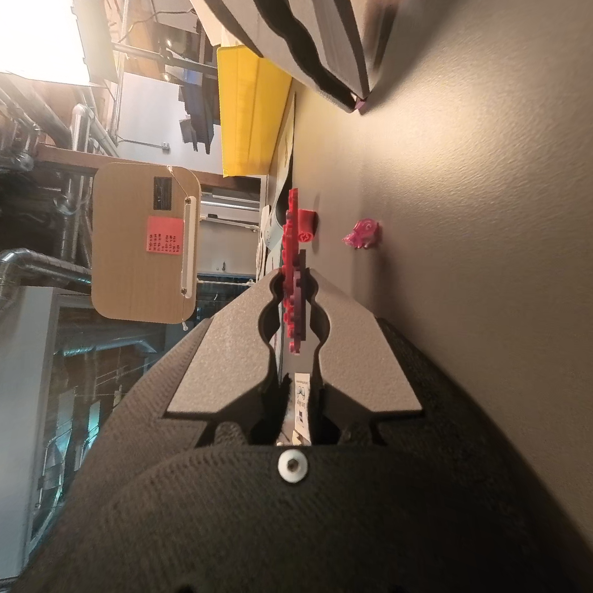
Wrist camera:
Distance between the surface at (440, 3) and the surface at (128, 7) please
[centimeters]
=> 693.5 centimeters
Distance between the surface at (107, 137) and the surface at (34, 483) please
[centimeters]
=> 392.2 centimeters
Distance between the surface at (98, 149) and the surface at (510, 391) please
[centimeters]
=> 446.3 centimeters
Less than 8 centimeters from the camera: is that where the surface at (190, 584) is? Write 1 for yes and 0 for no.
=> 1
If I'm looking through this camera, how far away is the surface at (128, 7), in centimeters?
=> 420.6 centimeters
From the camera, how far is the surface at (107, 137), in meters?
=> 3.254 meters
